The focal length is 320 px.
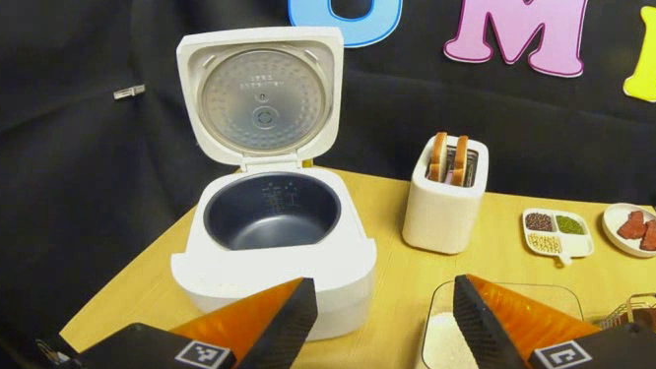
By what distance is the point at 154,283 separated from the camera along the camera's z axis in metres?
0.497

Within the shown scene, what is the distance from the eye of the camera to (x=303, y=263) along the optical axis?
0.312 m

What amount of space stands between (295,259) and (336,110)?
289mm

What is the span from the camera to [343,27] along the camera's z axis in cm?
65.3

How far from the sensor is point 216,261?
31.5cm

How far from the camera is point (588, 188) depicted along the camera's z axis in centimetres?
66.9

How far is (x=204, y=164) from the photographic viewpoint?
0.992 m

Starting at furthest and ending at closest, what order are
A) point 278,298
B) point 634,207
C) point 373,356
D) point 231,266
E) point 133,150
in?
1. point 133,150
2. point 634,207
3. point 373,356
4. point 231,266
5. point 278,298

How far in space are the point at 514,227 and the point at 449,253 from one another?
18.1 centimetres

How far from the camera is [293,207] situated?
0.583m

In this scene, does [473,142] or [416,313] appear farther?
[473,142]

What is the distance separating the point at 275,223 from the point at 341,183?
16.0 centimetres

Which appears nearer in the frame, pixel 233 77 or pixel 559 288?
pixel 559 288

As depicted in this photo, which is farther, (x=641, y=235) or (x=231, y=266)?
(x=641, y=235)

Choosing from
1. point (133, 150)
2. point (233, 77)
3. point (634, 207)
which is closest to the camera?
point (233, 77)

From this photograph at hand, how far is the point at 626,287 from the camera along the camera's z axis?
0.363m

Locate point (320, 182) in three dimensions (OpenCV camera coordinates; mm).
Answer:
(-12, -3, 513)

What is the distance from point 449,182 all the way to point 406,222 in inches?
4.67

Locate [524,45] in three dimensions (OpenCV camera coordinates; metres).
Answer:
(0.435, -0.347, 0.540)

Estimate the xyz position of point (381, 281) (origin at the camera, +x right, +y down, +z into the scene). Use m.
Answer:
(0.084, 0.189, 0.505)

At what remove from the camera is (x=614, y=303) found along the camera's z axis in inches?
13.73

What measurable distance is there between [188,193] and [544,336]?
1.092m

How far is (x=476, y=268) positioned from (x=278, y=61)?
51.3 centimetres
